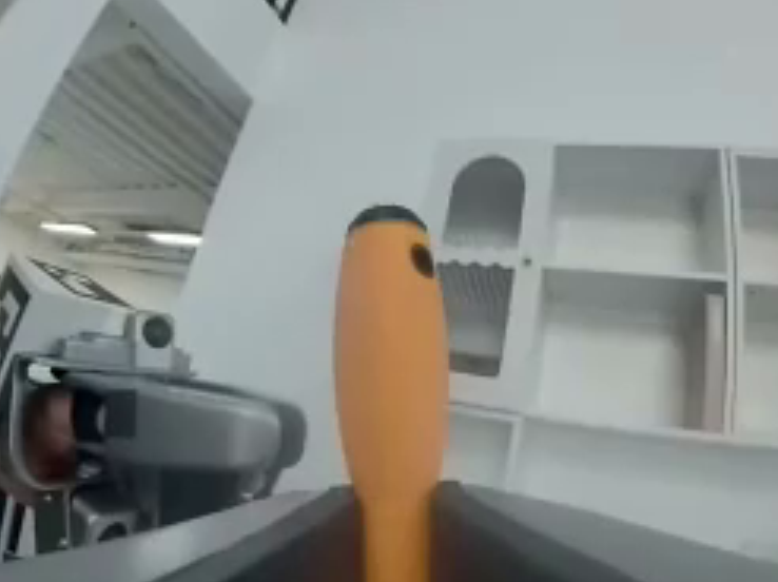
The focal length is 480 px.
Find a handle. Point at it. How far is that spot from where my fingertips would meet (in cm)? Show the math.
Where the fingertips would meet: at (388, 474), depth ≈ 10.7 cm
Handle: at (393, 406), depth ≈ 10.5 cm
Ahead = object depth - fingertip depth = 10.5 - 10.7 = -0.2 cm
Right of the fingertips ≈ 0.2 cm
Down from the fingertips ≈ -1.8 cm
Straight-line distance = sqrt(ahead^2 + right^2 + down^2) = sqrt((-0.2)^2 + 0.2^2 + (-1.8)^2) = 1.8 cm
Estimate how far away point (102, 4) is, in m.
1.310
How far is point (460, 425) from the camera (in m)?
1.209
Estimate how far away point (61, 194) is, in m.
4.126
